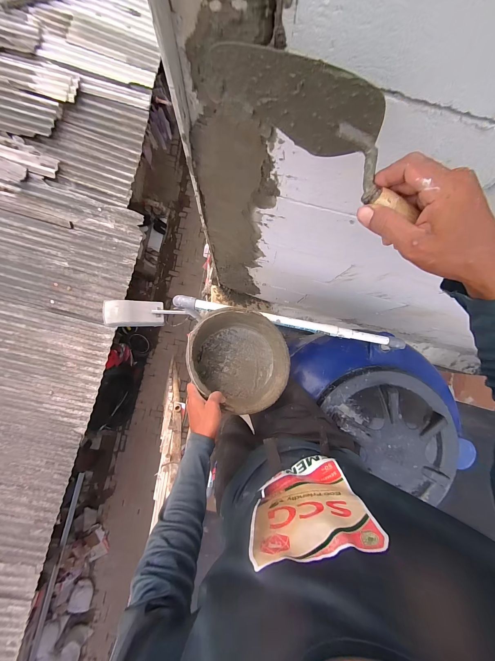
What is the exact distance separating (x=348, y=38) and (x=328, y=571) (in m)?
0.464

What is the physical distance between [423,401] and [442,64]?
73.7cm

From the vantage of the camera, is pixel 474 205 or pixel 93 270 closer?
pixel 474 205

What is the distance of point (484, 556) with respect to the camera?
0.196m

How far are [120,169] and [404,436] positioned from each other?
2876 mm

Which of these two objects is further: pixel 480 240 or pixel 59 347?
pixel 59 347

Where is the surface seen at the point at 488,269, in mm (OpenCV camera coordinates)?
(220, -55, 230)

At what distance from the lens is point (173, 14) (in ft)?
0.855

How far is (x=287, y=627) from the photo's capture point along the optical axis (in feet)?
0.608

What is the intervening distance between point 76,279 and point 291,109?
2413mm

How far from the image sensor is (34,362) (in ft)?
6.654

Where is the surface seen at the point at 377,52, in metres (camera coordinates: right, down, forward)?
(0.118, -0.252, 0.229)

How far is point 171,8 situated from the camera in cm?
25.6

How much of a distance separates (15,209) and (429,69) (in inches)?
112.34

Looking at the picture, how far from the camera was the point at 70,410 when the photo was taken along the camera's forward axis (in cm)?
205.3

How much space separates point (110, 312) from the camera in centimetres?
132.0

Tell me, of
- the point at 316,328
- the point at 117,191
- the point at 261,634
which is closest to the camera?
the point at 261,634

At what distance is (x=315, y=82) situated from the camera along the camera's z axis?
0.666ft

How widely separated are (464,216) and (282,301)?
106.3 centimetres

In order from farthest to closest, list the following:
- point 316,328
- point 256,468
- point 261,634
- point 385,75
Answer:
point 316,328 → point 256,468 → point 385,75 → point 261,634

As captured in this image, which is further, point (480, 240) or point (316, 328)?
point (316, 328)

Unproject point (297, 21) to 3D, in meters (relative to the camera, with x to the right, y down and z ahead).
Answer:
(0.044, -0.272, 0.222)

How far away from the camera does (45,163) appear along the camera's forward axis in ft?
6.822
